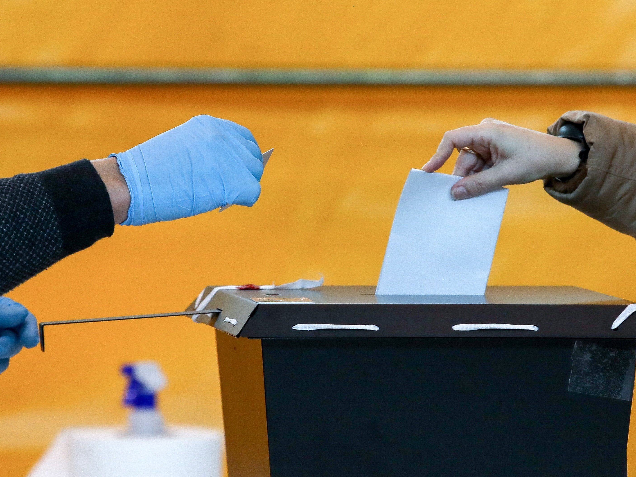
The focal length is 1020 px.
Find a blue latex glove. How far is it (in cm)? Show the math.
Location: (191, 170)
Edges: (129, 188), (260, 150)
Size in pixels = √((260 - 129)² + (188 - 150)²) = 136 px
True size ≈ 14.0 cm
Distance from the camera = focal length · true size / size in pixels = 1020 · 14.0 / 136 = 105.0 cm
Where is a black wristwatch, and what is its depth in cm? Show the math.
Location: (576, 136)
Edges: (573, 122), (575, 174)
Size in pixels = √((575 - 573)² + (174 - 122)²) = 52 px
True size ≈ 5.7 cm
Distance from the camera = focal length · true size / size in pixels = 1020 · 5.7 / 52 = 111.8 cm
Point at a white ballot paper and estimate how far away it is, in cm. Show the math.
Location: (440, 239)
Edges: (399, 294), (498, 189)
Size in pixels = √((498 - 399)² + (294 - 189)²) = 144 px
True size ≈ 14.5 cm
Distance from the camera = focal length · true size / size in pixels = 1020 · 14.5 / 144 = 102.7 cm
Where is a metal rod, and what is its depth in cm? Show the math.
Location: (115, 319)
Edges: (39, 329), (219, 309)
Size in pixels = √((219 - 39)² + (329 - 309)²) = 181 px
True size ≈ 16.8 cm
Distance from the camera = focal length · true size / size in pixels = 1020 · 16.8 / 181 = 94.7 cm
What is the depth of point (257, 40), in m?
1.504
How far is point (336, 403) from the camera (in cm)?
93.5
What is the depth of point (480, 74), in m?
1.524
